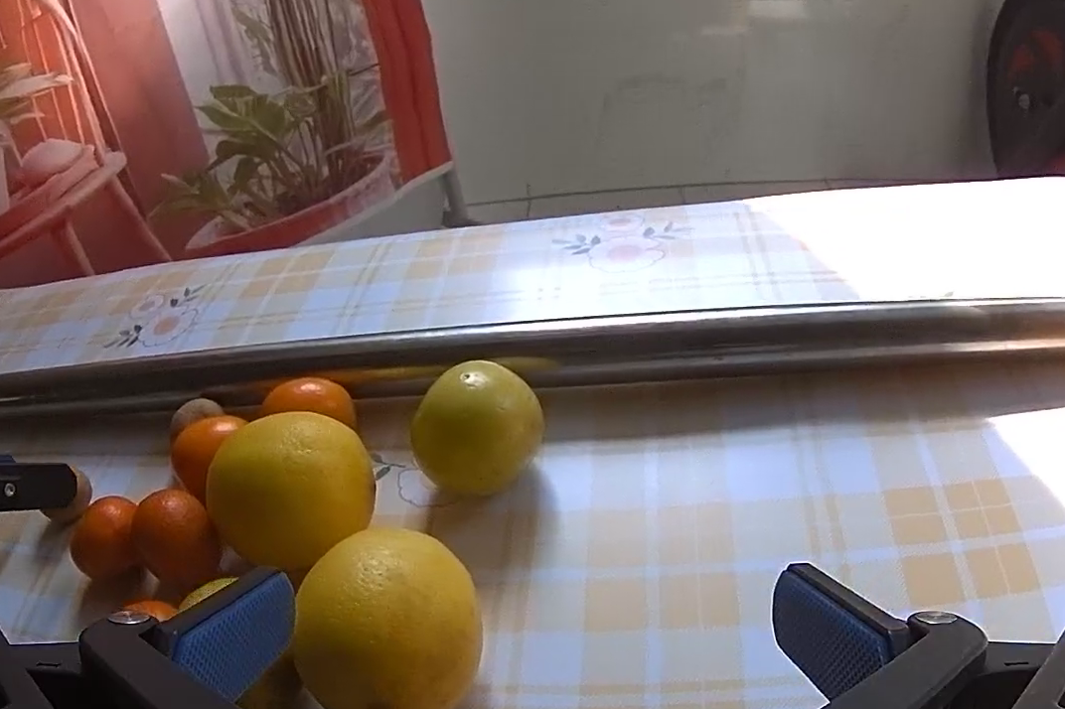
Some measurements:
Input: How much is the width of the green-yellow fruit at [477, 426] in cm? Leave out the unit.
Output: 4.2
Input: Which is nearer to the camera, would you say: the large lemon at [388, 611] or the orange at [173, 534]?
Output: large lemon
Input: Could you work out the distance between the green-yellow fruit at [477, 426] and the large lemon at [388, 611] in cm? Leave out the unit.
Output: 8.1
